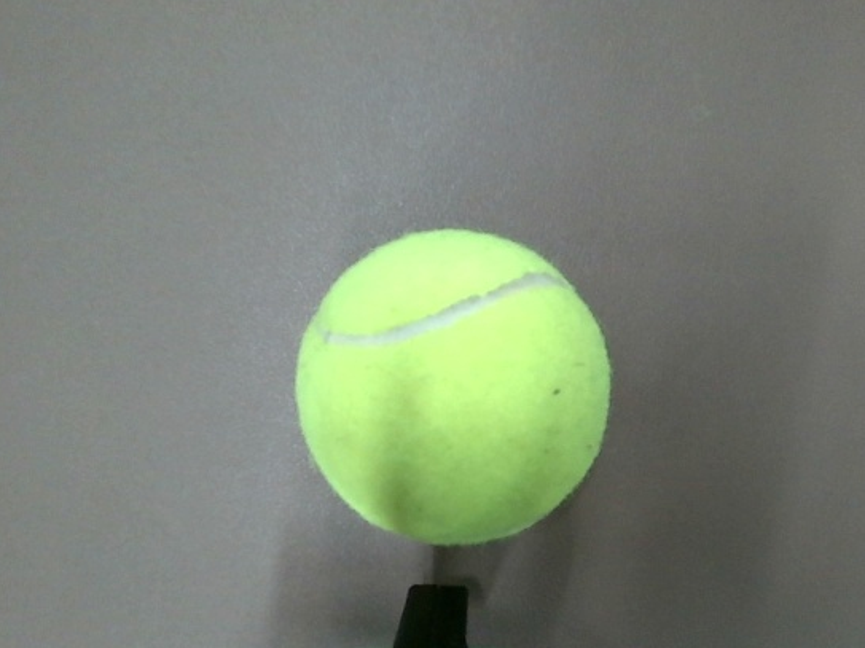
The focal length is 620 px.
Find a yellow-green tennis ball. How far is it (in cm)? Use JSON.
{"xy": [454, 373], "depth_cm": 10.8}
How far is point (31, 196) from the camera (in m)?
0.17
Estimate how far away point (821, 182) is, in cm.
16.6
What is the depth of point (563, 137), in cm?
16.7
